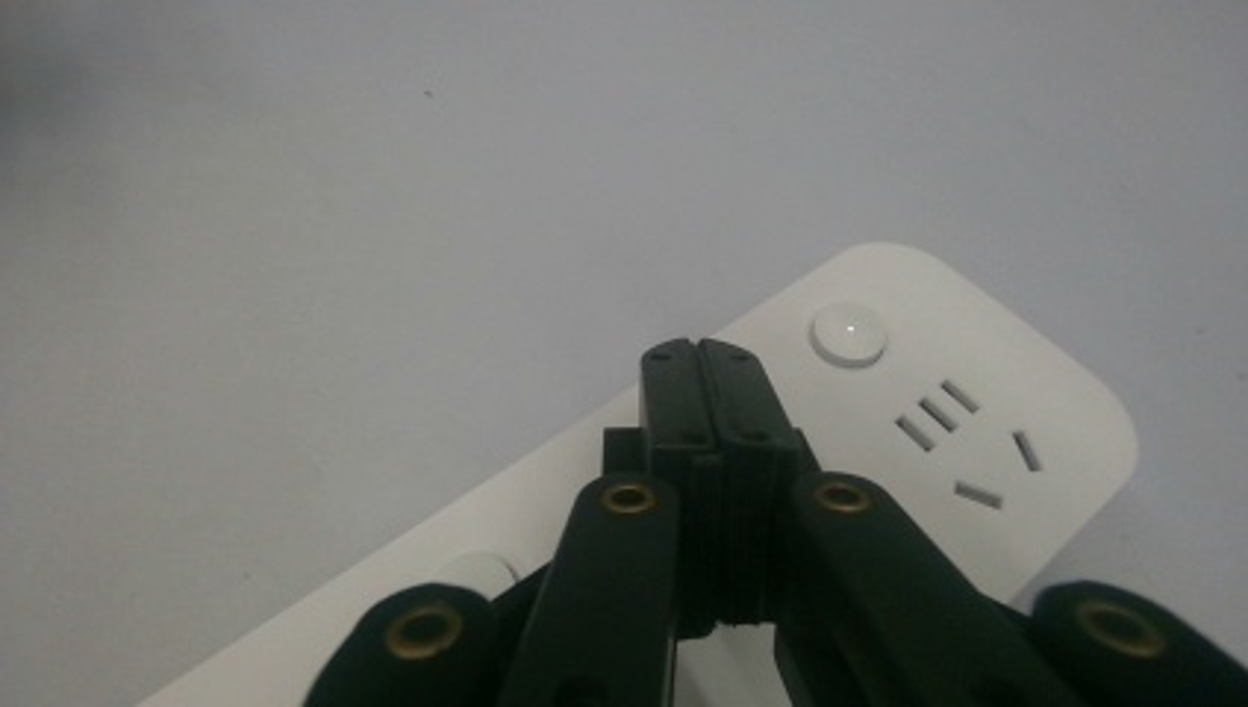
Do you know how wide the round button is? [centimeters] Reply in plain English.
Approximately 1.4 centimeters.
Distance of the round button from the lens? [centimeters] Reply in plain English.
The depth is 12.5 centimeters.
